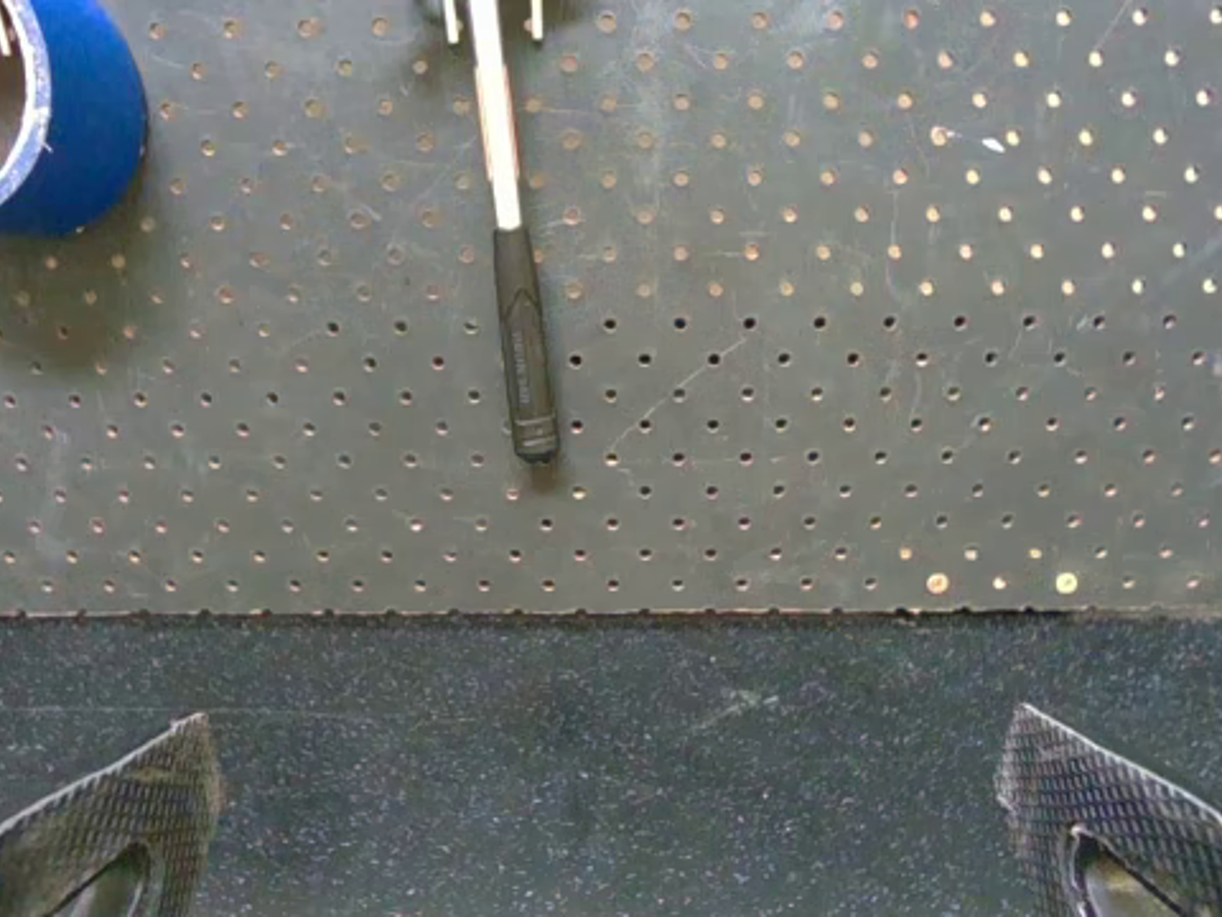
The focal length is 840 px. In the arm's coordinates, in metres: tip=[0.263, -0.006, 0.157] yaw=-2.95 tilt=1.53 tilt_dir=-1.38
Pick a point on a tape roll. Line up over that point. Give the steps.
Tape roll: pixel (64, 174)
Where the gripper would land: below the picture
Offset right in the picture ≈ -0.176 m
Offset up in the picture ≈ 0.197 m
Picture right, in the arm's axes = (cos(yaw), sin(yaw)) = (cos(-2.95), sin(-2.95)) = (-0.982, -0.190)
Picture up, in the arm's axes = (-sin(yaw), cos(yaw)) = (0.190, -0.982)
Move = offset right × picture right + offset up × picture up = -0.176 × (-0.982, -0.190) + 0.197 × (0.190, -0.982) = (0.210, -0.160) m
Target = tip + move = (0.263, -0.006) + (0.210, -0.160) = (0.473, -0.166) m
Length of the move = √(0.210² + (-0.160)²) = 0.264 m
Lined up to begin with (within 0.02 m)? 0.264 ≥ 0.02, so no
